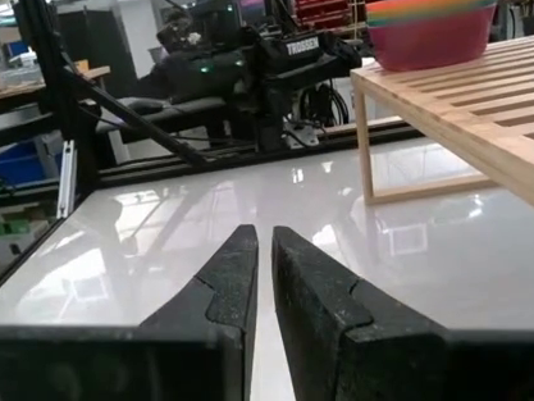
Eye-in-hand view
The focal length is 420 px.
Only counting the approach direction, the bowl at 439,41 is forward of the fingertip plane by 31 centimeters.
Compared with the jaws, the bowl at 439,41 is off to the right.
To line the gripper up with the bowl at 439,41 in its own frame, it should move 19 centimeters right and 4 centimeters up.
